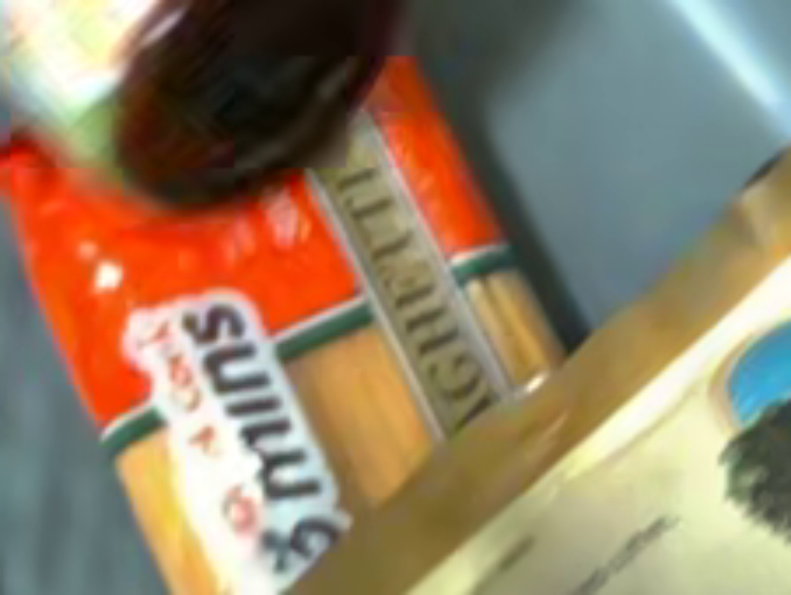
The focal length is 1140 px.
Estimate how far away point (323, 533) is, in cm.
20.4
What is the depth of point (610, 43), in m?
0.250
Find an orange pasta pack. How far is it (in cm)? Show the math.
Position in the image: (299, 327)
Edge pixels: (84, 404), (481, 202)
Span in the image = √((481 − 84)² + (404 − 202)²) = 445 px
Physical span ≈ 8.7 cm
Depth = focal length × physical span ÷ span in the image = 1140 × 8.7 ÷ 445 = 22.3 cm
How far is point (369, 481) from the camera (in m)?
0.208
